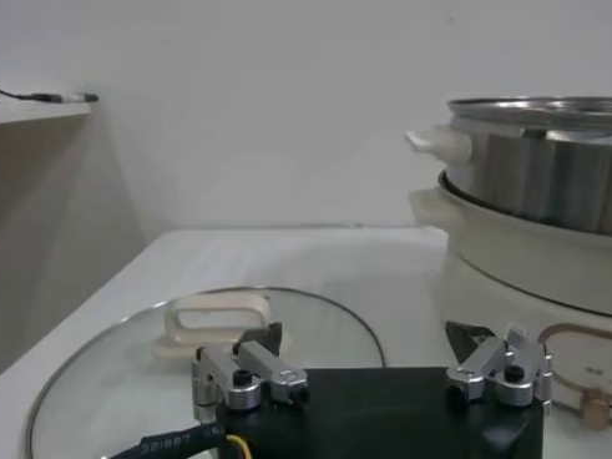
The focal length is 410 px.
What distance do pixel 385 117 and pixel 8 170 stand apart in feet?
2.025

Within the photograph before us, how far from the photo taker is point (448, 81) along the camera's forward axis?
1.995 feet

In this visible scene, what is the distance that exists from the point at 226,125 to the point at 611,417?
1.963 feet

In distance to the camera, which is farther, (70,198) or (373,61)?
(70,198)

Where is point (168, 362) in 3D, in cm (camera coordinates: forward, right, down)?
(37.9, -12.2, 11.9)

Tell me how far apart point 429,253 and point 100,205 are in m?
0.545

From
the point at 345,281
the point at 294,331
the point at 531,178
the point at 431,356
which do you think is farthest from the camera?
the point at 345,281

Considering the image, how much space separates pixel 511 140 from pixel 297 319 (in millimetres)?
271

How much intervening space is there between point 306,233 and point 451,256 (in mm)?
332

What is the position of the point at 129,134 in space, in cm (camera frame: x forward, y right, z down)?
(67.8, -27.9, -15.1)

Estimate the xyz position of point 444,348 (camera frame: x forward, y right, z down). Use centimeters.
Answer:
(37.8, 13.2, 11.3)

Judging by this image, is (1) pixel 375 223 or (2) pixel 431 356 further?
(1) pixel 375 223

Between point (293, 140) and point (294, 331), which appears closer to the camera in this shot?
point (294, 331)

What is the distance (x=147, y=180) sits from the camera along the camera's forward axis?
27.55 inches

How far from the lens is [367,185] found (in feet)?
2.206

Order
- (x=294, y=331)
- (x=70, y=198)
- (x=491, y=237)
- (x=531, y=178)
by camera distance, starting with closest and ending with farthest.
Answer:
(x=531, y=178) < (x=491, y=237) < (x=294, y=331) < (x=70, y=198)

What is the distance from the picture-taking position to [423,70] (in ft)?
1.988

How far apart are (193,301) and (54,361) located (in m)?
0.157

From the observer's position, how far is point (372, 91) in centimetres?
62.3

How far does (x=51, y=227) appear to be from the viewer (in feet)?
2.415

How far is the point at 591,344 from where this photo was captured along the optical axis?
264mm

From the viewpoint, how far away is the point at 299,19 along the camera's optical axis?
59.9cm

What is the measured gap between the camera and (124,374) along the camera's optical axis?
366 mm
